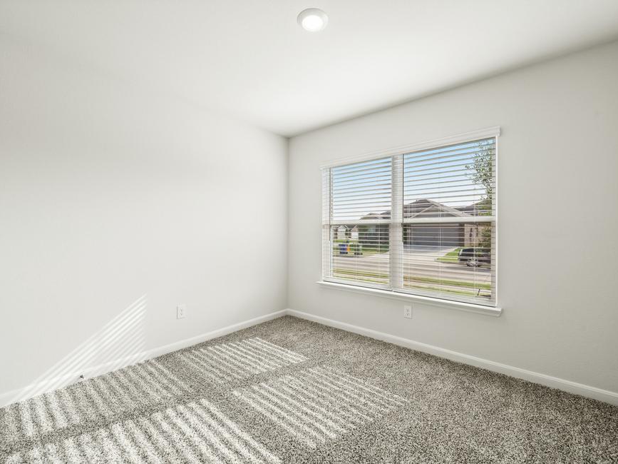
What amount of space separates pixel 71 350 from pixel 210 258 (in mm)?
1310

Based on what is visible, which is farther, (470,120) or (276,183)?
(276,183)

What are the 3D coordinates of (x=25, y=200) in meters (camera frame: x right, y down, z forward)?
(-1.90, -0.21, 2.03)

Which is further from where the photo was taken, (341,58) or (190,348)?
(190,348)

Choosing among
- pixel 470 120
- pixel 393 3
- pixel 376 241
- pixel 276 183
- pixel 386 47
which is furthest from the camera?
pixel 276 183

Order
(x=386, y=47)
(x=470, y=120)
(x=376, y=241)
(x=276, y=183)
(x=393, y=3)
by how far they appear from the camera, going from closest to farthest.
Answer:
1. (x=393, y=3)
2. (x=386, y=47)
3. (x=470, y=120)
4. (x=376, y=241)
5. (x=276, y=183)

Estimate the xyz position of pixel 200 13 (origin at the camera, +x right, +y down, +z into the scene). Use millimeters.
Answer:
(-626, -1256, 1764)

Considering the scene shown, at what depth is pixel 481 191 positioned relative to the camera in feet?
8.41

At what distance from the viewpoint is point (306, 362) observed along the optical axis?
265 cm

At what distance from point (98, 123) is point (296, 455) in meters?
2.65

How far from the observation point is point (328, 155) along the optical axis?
359 centimetres

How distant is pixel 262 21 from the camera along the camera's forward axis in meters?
1.83

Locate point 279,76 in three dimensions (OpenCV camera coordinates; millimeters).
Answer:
(-240, -1246, 2456)

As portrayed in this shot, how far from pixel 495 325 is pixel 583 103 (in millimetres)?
1694

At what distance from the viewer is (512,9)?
1.75m

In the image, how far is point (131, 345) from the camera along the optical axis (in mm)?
2563

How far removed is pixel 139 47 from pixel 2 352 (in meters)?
2.19

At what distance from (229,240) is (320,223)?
3.53ft

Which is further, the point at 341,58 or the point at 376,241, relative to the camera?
the point at 376,241

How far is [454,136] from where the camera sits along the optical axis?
2.65 meters

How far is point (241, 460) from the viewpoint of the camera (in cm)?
153

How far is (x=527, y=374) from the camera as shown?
2314mm

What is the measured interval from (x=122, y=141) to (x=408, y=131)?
2.53 m
